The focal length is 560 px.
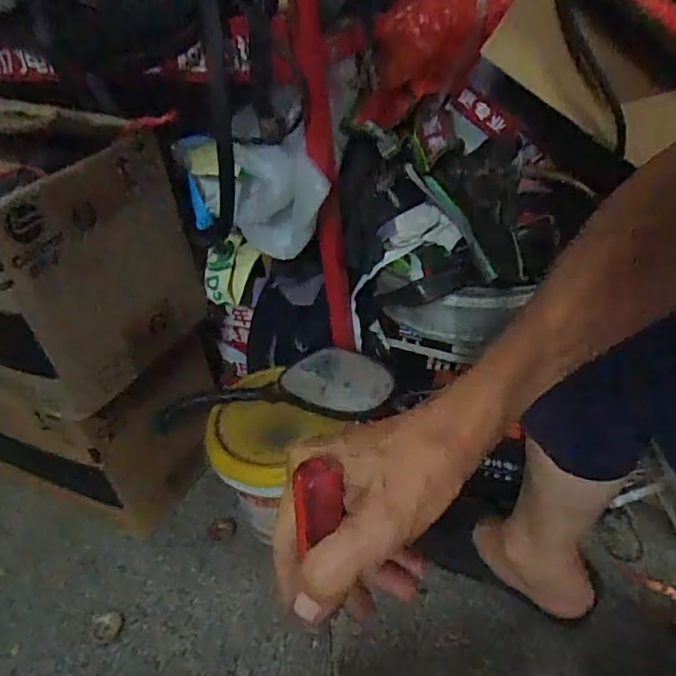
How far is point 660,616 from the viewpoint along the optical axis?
602 millimetres

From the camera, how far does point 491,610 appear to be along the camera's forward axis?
618 millimetres

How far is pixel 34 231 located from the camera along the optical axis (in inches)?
18.08

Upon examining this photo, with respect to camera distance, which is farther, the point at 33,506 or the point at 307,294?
the point at 33,506

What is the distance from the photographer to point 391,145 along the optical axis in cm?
57.5

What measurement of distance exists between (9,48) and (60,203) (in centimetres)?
27.5

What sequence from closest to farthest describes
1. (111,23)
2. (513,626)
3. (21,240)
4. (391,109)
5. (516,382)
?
(516,382) < (21,240) < (111,23) < (513,626) < (391,109)

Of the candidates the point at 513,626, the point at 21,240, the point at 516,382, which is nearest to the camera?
the point at 516,382

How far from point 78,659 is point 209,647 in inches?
5.74

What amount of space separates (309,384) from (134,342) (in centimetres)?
19.3

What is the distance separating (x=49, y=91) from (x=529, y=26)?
0.506 metres

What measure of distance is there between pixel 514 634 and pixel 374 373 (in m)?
0.317

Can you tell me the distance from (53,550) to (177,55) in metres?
0.616

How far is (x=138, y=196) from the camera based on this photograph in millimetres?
555

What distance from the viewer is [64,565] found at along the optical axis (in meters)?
0.706

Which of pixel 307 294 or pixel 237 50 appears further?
pixel 307 294

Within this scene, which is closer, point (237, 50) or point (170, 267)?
point (237, 50)

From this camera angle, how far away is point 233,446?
2.046ft

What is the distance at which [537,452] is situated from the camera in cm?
42.7

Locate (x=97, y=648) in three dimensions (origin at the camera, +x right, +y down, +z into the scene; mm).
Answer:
(-270, 349, 626)

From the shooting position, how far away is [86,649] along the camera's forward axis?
0.627 metres

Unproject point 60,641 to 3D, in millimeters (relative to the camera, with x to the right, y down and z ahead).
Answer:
(-316, 347, 636)

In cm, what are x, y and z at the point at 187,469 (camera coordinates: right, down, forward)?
(-19.8, 17.3, 73.5)
